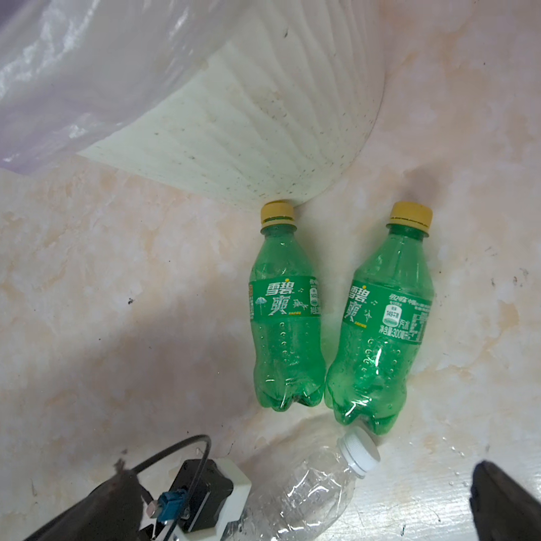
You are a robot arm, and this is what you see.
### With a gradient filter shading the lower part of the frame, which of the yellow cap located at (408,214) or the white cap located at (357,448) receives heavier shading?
the white cap

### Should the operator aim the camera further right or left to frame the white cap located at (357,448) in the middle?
right

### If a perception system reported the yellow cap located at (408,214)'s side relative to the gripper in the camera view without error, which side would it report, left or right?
right

